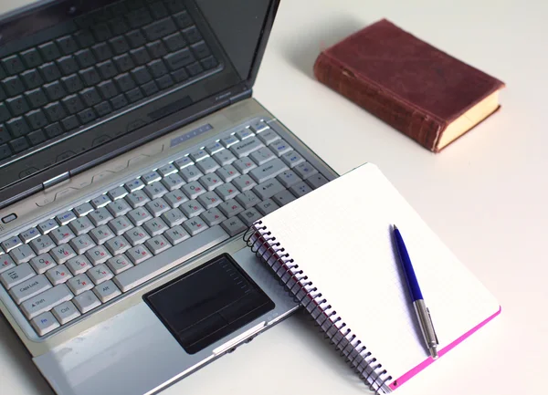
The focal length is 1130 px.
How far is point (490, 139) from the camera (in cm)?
116.6
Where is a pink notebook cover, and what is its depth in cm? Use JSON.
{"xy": [441, 354], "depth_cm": 94.6}
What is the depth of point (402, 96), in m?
1.144
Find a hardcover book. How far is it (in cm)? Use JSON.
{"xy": [409, 83], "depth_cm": 115.7}
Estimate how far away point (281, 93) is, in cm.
119.8
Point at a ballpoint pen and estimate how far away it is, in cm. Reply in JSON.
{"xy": [416, 296], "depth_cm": 94.9}
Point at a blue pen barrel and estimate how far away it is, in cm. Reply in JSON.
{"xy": [407, 267], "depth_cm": 96.4}
